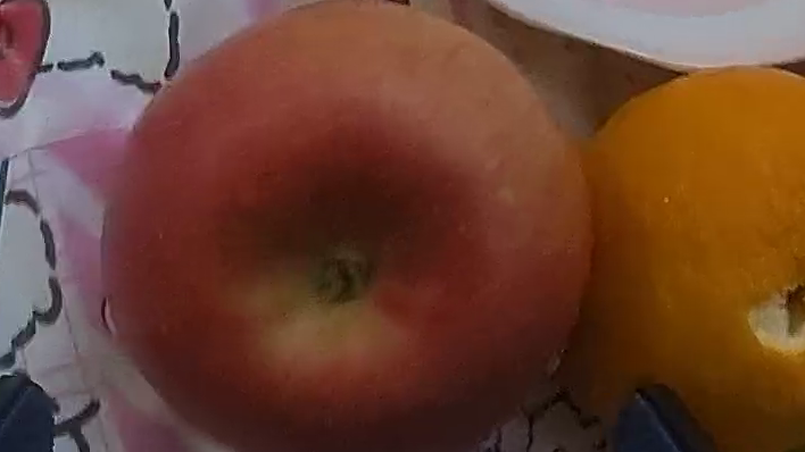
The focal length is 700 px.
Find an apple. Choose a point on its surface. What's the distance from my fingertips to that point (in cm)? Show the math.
Where the fingertips would meet: pixel (329, 371), depth ≈ 13.1 cm
Apple: pixel (345, 235), depth ≈ 8.6 cm
Ahead = object depth − fingertip depth = 8.6 − 13.1 = -4.5 cm
Right of the fingertips ≈ 0.2 cm
Down from the fingertips ≈ -2.9 cm
Distance = √(ahead² + right² + down²) = √((-4.5)² + 0.2² + (-2.9)²) = 5.4 cm
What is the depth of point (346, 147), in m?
0.08
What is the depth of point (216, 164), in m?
0.09
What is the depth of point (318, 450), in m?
0.09
